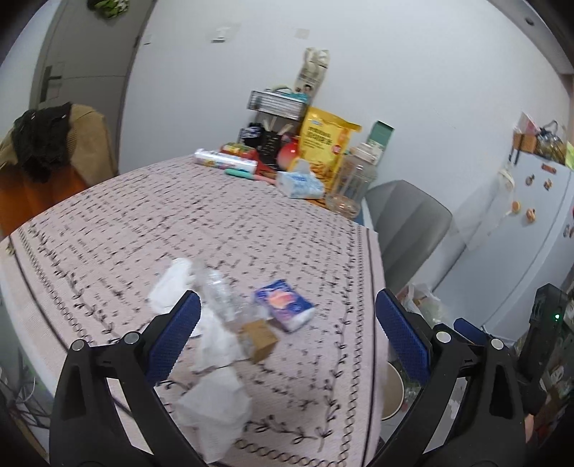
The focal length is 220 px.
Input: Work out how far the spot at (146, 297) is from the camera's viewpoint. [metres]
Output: around 0.23 metres
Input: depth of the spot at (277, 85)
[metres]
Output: around 0.91 metres
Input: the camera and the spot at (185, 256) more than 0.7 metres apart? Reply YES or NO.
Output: NO
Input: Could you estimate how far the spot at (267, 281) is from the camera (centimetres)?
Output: around 34 centimetres
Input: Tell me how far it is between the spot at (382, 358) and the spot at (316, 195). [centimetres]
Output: around 52 centimetres
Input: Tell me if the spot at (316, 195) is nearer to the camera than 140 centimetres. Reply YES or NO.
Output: YES
